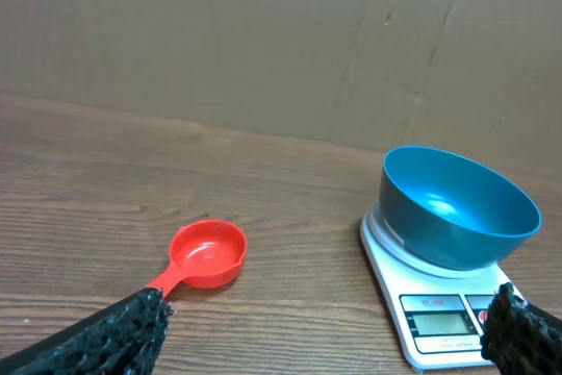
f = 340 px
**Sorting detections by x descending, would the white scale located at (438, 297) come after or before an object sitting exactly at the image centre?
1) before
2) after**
1) before

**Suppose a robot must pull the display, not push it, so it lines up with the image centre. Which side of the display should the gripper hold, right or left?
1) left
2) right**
1) left

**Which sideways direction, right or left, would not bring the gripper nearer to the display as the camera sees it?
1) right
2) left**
2) left

